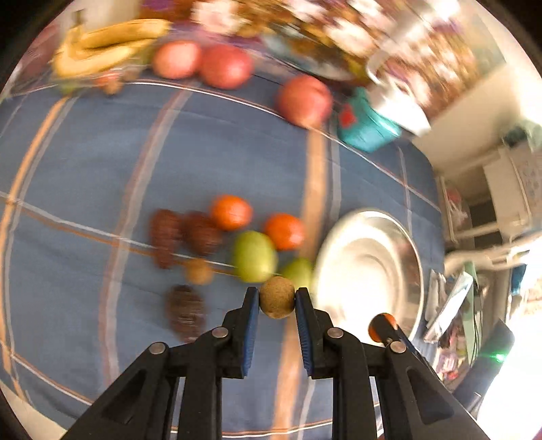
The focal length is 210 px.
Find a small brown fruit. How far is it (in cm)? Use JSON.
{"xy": [277, 297], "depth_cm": 11.1}
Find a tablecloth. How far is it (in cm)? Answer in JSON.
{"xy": [237, 152], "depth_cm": 23.1}
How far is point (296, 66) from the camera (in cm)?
25.2
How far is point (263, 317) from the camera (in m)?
0.212
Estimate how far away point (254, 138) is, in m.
0.242
